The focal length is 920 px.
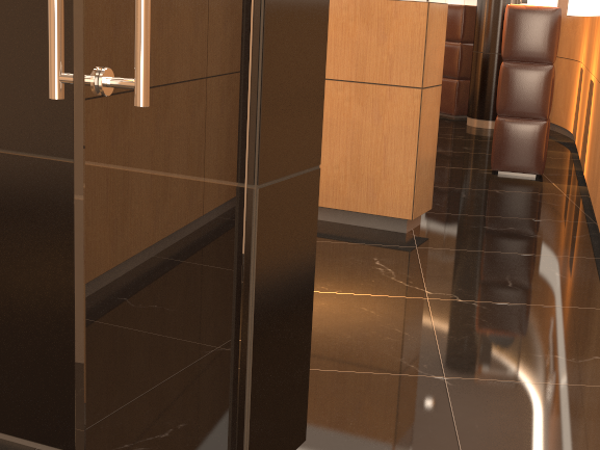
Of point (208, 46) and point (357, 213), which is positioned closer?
point (208, 46)

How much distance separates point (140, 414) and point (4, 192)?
112 centimetres

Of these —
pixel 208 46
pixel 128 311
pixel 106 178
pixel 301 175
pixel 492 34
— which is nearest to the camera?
pixel 106 178

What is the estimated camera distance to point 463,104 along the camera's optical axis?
12.3 m

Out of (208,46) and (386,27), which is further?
(386,27)

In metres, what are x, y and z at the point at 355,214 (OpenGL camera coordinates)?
(0.36, 0.07, -6.00)

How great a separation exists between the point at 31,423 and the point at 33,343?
26 centimetres

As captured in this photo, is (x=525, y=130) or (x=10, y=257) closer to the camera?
(x=10, y=257)

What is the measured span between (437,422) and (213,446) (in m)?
1.12

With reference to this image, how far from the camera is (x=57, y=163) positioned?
2.62 metres

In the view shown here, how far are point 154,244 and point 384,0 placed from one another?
4.09 metres

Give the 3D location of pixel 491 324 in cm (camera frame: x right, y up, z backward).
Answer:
(89, -46, -422)

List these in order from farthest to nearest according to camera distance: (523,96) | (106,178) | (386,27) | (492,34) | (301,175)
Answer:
(492,34) → (523,96) → (386,27) → (301,175) → (106,178)

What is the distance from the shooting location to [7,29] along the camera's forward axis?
8.52 ft

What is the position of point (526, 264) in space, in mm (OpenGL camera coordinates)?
(1315, -230, -5272)

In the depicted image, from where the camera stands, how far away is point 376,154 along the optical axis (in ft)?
19.0

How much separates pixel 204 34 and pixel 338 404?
1.75 m

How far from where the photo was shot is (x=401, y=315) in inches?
169

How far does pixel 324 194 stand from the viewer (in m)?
6.01

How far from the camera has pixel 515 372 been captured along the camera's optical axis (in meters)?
3.67

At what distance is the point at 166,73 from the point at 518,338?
106 inches

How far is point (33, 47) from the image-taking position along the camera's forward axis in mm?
2573

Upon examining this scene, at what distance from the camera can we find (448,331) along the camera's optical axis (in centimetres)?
412
